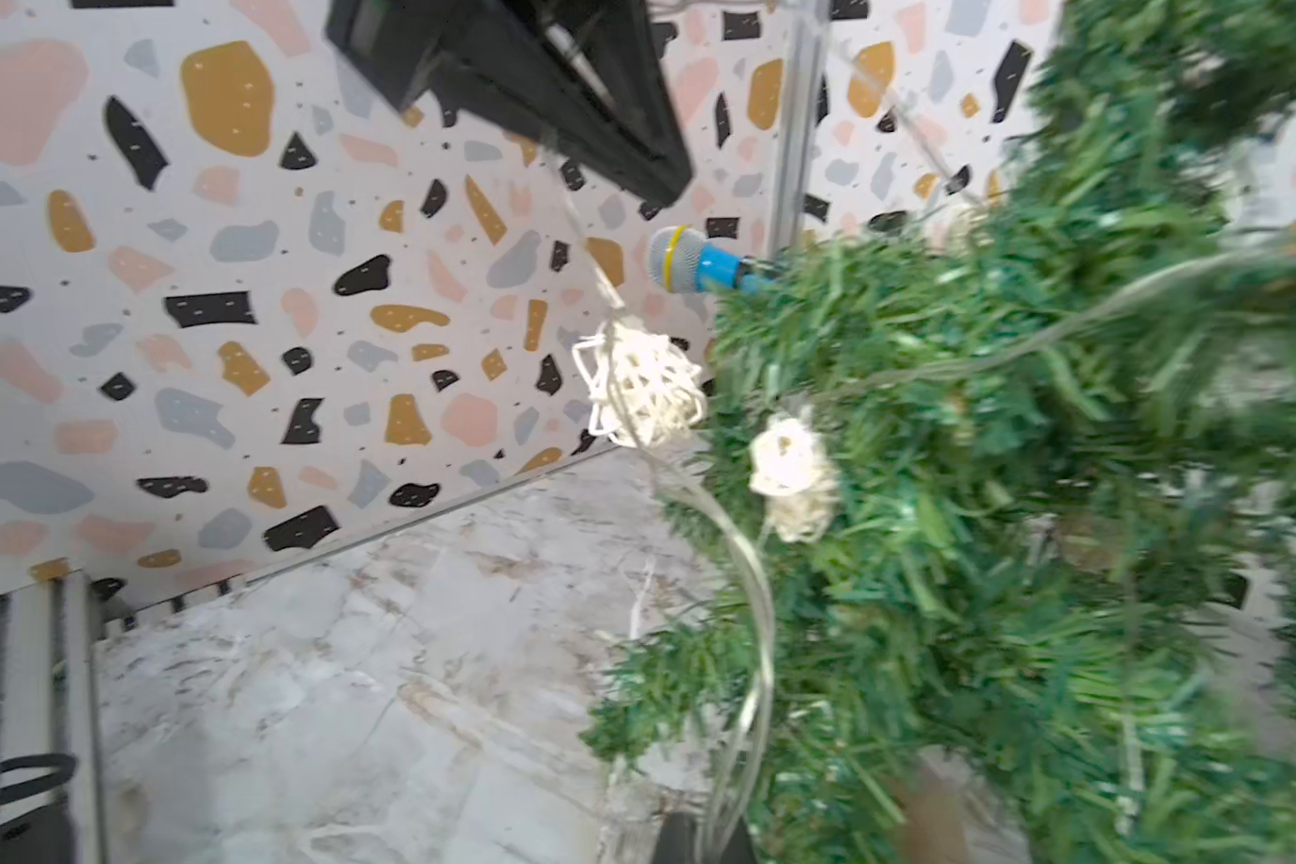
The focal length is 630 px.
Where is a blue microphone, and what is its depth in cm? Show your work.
Location: (688, 264)
Opposite edges: (648, 259), (750, 259)
Size in pixels = 750 - 648 = 102 px
Physical size ~ 8.3 cm
Depth = focal length * physical size / size in pixels = 630 * 8.3 / 102 = 51.3 cm
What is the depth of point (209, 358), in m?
0.485
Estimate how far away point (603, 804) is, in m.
0.369
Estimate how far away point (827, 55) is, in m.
0.690
